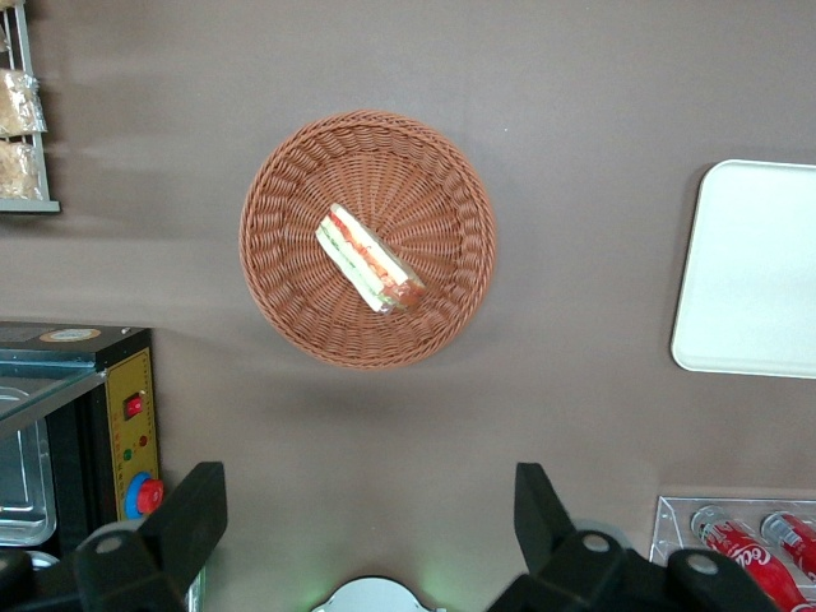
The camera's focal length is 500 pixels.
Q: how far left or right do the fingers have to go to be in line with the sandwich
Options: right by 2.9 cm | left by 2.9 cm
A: left by 2.9 cm
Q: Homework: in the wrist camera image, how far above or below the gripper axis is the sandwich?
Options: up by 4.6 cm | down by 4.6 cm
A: up by 4.6 cm
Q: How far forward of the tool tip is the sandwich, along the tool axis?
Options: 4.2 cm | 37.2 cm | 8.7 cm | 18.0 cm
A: 37.2 cm
